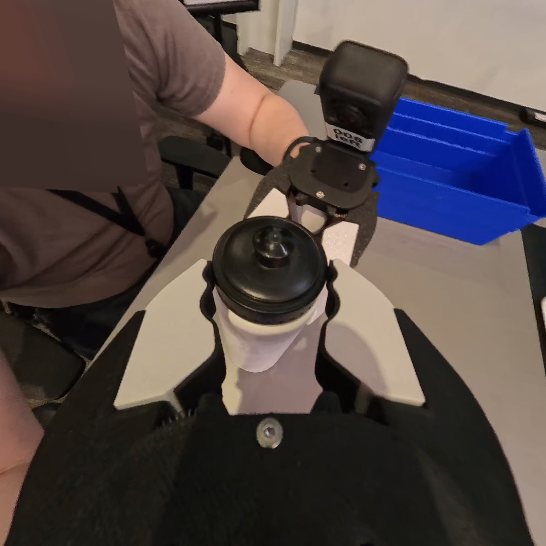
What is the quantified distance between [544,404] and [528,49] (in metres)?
2.95

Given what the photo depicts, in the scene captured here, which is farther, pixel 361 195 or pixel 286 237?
pixel 361 195

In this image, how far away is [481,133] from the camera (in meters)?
0.43

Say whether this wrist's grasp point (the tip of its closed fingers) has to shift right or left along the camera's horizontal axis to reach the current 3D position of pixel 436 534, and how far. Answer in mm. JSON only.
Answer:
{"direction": "right", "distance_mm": 28}

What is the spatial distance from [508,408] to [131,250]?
60.6cm

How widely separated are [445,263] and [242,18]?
2731 mm

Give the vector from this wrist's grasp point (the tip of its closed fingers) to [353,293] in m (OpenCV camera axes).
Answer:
(0.037, 0.015, -0.046)

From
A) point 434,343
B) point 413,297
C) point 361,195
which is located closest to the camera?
point 361,195

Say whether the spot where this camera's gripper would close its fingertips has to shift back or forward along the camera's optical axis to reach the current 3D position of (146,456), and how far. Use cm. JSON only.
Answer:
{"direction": "back", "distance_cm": 9.9}

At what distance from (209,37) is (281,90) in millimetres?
320

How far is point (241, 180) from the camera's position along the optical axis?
1.441 ft

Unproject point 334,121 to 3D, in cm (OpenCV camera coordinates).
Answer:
(4.3, -10.6, 16.0)

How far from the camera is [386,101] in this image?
0.12 meters

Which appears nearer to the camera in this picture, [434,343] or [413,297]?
[434,343]

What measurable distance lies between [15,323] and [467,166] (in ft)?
2.98

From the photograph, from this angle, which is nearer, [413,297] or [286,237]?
[286,237]

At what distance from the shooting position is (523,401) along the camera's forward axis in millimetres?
305

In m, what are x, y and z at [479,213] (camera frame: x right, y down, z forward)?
(0.314, -0.090, 0.349)

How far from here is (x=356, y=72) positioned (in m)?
0.12

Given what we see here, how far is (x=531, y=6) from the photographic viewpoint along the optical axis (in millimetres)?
1646

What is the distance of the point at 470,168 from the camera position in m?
0.48

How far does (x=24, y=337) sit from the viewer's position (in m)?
0.38

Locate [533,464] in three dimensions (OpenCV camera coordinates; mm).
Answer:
(312, 229, 274)

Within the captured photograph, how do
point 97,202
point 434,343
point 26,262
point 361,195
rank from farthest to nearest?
point 434,343
point 97,202
point 26,262
point 361,195

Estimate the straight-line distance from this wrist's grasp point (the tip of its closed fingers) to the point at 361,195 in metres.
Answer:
0.10

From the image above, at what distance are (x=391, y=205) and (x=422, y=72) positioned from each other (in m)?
2.72

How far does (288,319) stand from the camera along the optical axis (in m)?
0.12
